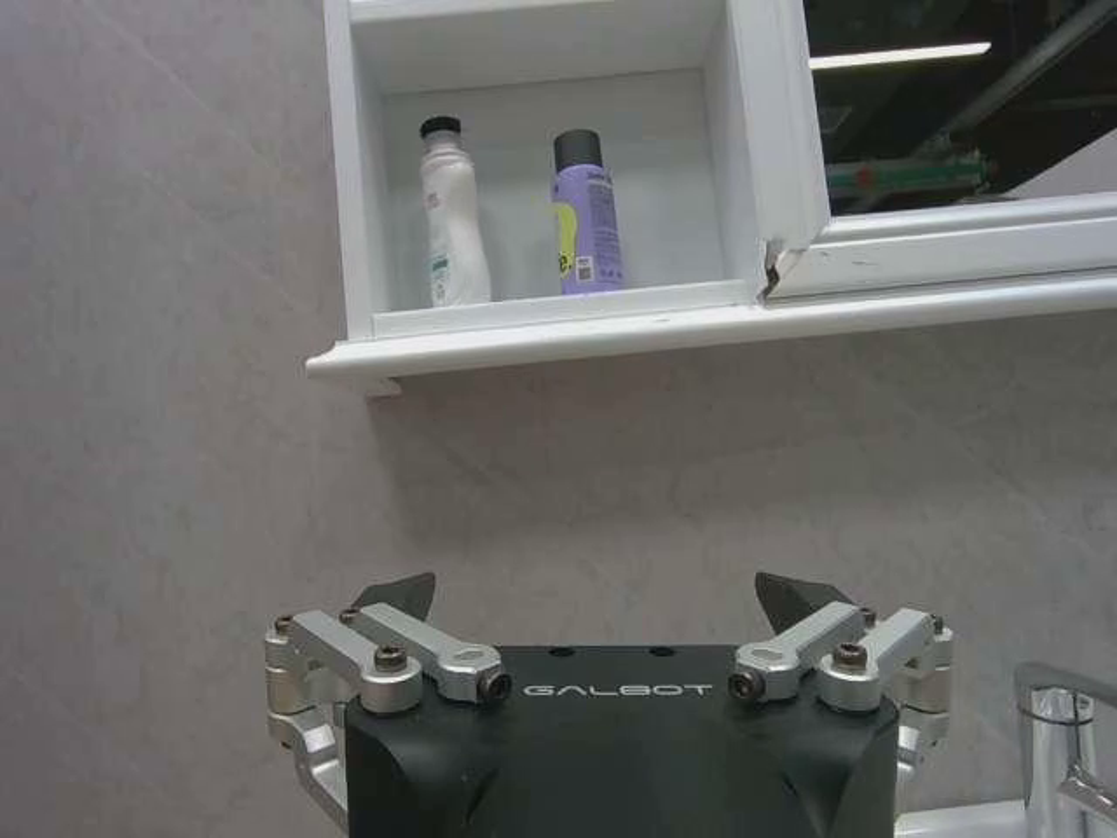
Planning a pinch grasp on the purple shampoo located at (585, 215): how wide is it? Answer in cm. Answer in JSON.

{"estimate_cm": 4.2}

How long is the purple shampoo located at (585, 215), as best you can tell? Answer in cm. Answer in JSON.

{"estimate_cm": 11.9}

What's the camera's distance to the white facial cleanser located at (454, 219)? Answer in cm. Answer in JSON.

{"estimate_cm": 49.0}

